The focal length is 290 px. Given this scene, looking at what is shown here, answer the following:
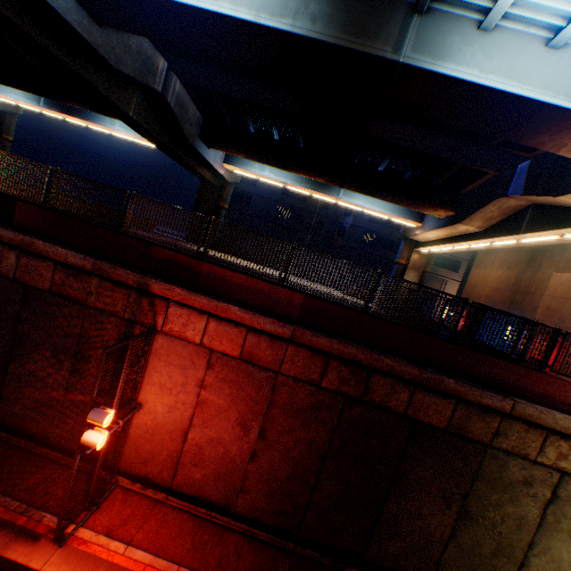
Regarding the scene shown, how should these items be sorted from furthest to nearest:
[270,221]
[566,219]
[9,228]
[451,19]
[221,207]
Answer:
[270,221] > [221,207] > [566,219] > [9,228] > [451,19]

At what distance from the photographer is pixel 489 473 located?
25.7 ft

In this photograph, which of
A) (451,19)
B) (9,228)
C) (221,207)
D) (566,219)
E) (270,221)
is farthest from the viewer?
(270,221)

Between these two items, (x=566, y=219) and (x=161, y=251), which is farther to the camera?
(x=566, y=219)

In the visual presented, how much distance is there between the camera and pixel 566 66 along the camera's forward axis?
7.34 m

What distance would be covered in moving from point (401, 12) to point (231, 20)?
15.2 feet

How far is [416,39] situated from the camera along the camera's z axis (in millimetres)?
7594

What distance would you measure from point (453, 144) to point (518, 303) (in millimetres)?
12080

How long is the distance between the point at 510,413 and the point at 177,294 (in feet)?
31.0

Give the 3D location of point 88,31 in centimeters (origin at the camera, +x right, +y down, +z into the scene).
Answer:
(-689, -889, 1000)

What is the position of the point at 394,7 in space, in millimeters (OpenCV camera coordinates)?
(2901, -7377, 7578)

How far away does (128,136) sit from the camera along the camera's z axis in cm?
2608

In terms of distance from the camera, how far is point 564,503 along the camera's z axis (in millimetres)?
7730

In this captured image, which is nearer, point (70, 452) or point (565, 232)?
point (70, 452)

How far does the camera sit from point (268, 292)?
8.15 meters

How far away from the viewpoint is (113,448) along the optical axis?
880cm

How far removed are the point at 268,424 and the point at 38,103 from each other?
3461 cm

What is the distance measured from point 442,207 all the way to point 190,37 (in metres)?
16.3

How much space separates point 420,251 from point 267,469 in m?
25.3

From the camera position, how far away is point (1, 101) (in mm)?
29922

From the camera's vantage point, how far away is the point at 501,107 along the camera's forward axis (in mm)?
8102

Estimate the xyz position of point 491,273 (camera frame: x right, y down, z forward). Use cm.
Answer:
(1686, -99, 2341)

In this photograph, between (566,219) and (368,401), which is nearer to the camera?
(368,401)
